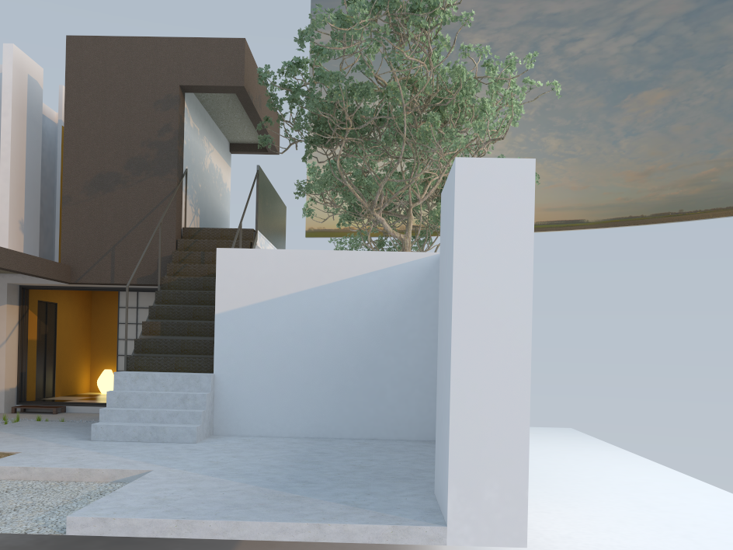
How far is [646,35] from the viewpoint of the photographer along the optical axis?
65.9 ft

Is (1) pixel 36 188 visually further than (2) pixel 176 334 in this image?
Yes

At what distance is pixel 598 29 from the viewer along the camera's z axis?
2085 centimetres

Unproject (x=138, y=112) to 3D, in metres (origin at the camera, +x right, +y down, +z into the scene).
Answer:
(-3.46, -2.45, 10.73)

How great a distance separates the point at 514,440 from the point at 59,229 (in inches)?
428

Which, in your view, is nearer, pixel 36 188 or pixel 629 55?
pixel 36 188

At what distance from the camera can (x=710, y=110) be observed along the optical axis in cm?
1871

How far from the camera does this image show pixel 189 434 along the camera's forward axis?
289 inches

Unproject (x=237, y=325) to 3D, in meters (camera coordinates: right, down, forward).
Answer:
(-1.54, 0.61, 8.21)

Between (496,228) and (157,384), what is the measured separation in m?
5.23

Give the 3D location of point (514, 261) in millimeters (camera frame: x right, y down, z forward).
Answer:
(898, -80, 4189)

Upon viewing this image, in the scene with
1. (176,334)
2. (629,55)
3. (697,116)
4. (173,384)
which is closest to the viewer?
(173,384)

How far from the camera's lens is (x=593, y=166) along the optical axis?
20.4 m

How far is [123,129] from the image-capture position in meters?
10.7

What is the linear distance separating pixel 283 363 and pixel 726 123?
15428 millimetres

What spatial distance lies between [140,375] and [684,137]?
16564mm

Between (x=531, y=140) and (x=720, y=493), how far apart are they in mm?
14296

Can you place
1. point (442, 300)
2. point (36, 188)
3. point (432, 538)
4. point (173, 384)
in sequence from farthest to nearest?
1. point (36, 188)
2. point (173, 384)
3. point (442, 300)
4. point (432, 538)

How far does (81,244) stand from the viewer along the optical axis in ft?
34.6

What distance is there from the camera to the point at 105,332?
13869 mm

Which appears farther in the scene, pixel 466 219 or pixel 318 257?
pixel 318 257

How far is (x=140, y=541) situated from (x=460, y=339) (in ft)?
12.7

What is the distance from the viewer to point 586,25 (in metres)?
21.0
